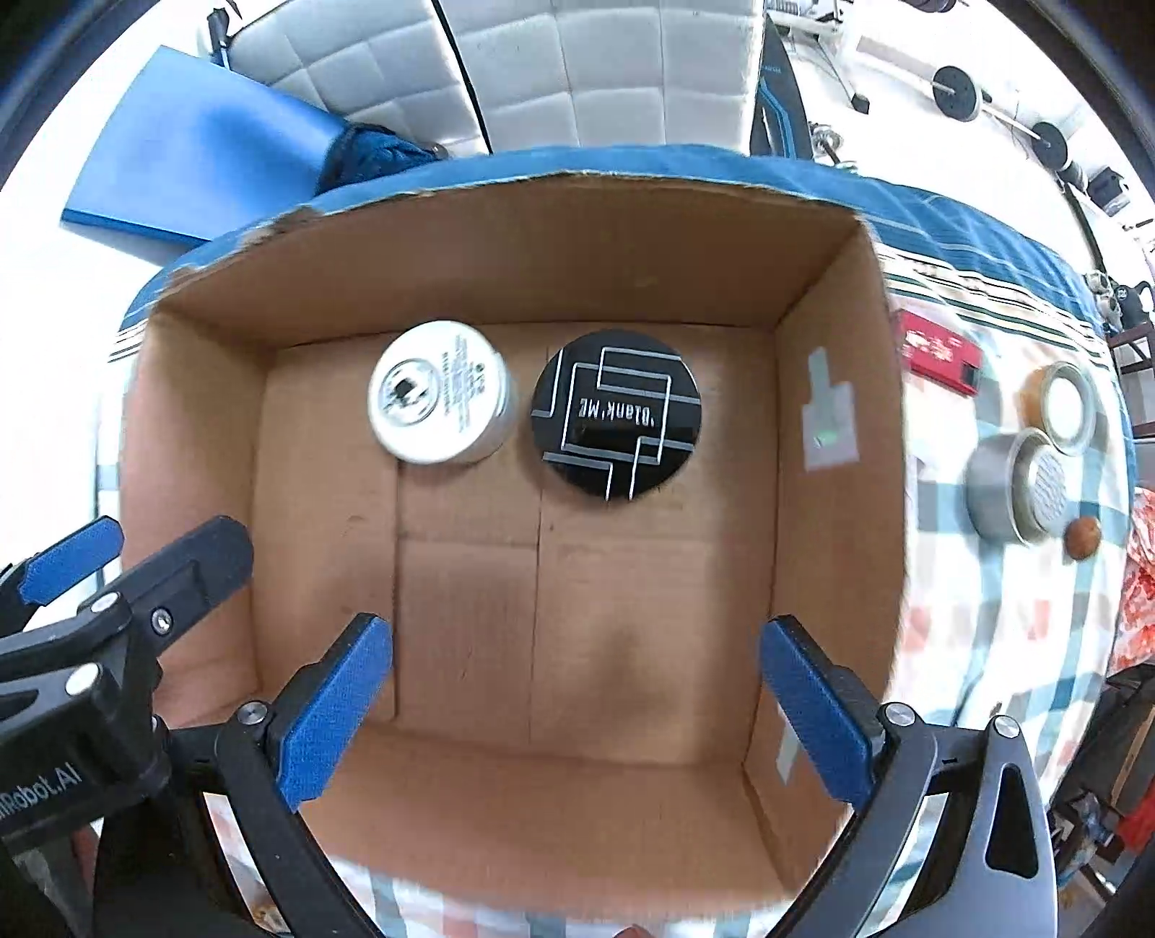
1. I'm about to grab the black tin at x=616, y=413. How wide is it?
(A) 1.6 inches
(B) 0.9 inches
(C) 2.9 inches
(C) 2.9 inches
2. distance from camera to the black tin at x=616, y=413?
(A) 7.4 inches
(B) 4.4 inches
(A) 7.4 inches
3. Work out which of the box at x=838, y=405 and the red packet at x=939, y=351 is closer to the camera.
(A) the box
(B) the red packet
(A) the box
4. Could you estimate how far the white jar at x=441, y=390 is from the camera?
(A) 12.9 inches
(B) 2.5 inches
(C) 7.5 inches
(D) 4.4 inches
(C) 7.5 inches
